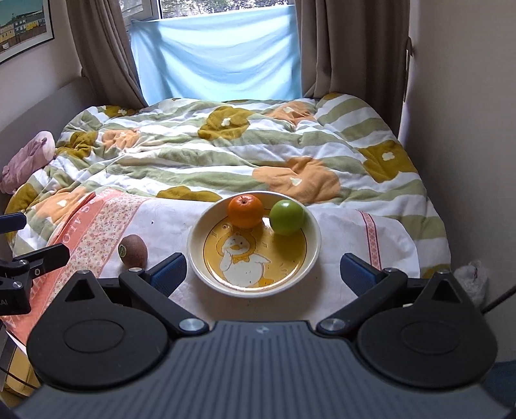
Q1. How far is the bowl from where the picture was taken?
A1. approximately 351 mm

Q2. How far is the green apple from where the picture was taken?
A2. approximately 360 mm

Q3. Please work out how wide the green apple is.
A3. approximately 54 mm

